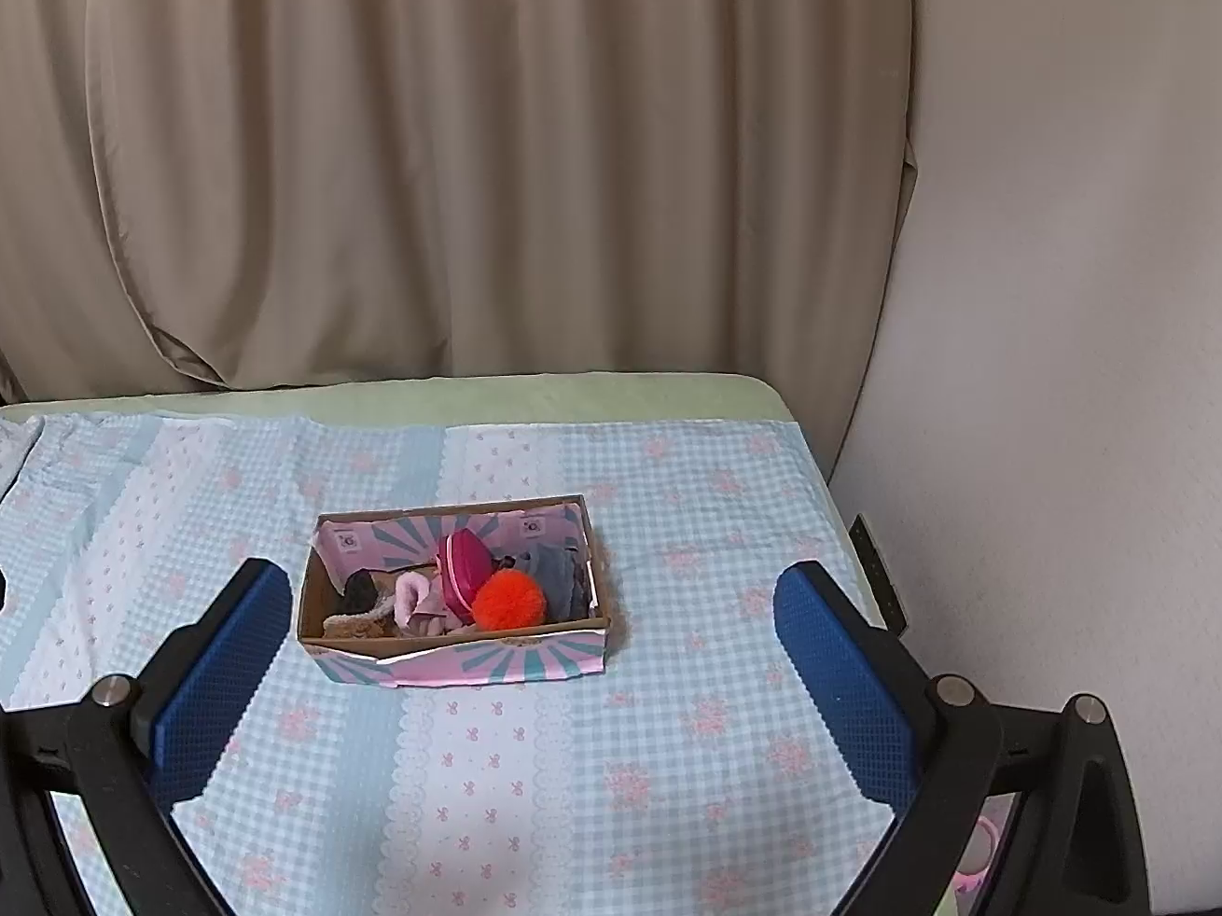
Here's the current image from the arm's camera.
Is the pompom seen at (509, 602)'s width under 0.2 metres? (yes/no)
yes
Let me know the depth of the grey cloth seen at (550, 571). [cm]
58.2
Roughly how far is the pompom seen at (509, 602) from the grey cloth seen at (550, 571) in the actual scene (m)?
0.072
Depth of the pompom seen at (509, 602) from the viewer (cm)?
52.5
